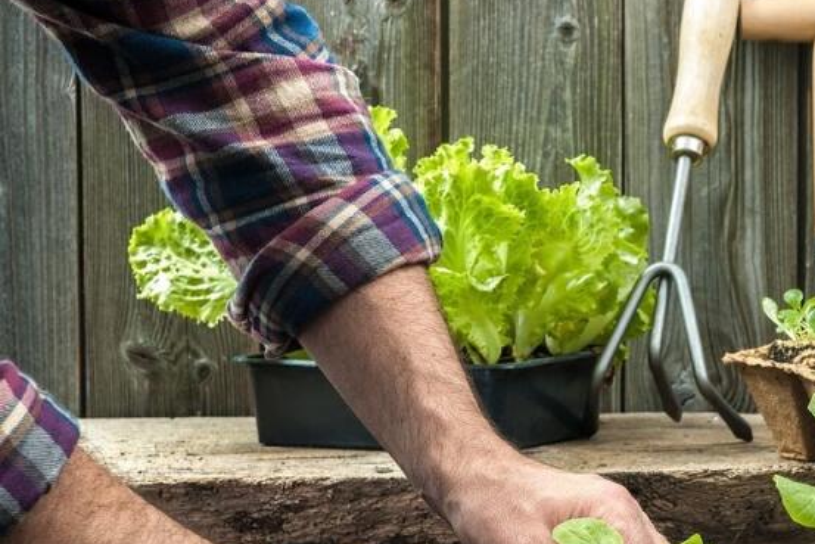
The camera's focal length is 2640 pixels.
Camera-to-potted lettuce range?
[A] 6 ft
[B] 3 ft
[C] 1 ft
A
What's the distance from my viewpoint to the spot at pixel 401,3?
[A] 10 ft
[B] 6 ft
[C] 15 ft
B
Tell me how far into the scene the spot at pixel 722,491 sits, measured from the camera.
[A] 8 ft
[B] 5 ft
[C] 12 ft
B
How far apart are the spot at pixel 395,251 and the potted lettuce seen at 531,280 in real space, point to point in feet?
1 ft.
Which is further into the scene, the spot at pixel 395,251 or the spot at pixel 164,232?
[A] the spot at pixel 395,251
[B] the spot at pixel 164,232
B
